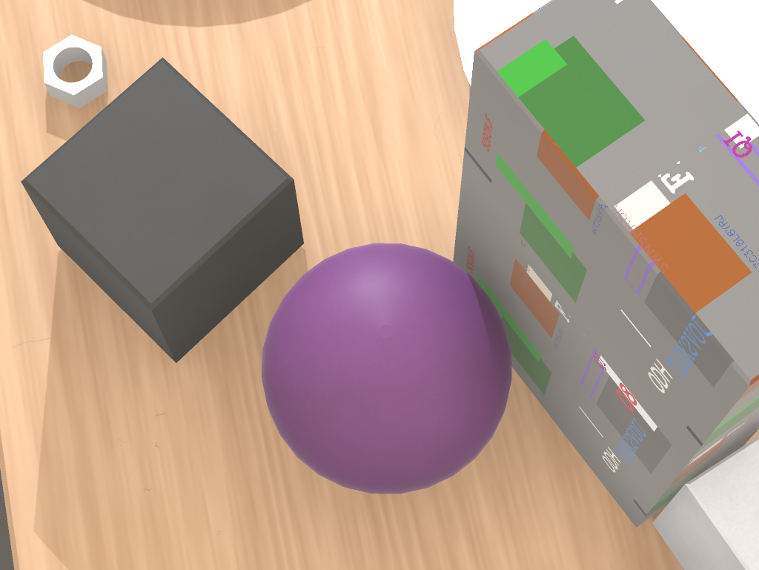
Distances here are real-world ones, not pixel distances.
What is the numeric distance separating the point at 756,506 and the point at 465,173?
0.12 meters

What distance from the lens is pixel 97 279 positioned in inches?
19.61

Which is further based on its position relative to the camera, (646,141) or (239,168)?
(239,168)

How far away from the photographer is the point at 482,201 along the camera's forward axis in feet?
1.38

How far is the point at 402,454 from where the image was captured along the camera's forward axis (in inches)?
17.12

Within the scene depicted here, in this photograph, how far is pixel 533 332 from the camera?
0.45 metres

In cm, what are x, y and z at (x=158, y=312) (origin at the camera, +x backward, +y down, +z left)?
(-45.6, 0.8, 6.3)

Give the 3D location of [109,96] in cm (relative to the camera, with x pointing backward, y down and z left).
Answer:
(-53.2, -6.3, 9.0)

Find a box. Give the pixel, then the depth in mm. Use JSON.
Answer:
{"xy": [618, 239], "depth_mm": 345}

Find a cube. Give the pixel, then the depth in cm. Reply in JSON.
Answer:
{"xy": [168, 208], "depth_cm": 45.9}

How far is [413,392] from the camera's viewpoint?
42.8 cm

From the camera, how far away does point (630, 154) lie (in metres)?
0.34

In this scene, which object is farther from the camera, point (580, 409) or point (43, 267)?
point (43, 267)

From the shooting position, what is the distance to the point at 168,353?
49.8cm

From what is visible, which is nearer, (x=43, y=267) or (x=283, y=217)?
(x=283, y=217)

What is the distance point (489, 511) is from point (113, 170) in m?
0.15

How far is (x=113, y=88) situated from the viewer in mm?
533

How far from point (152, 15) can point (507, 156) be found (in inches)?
8.07

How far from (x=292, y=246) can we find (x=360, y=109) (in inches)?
2.20
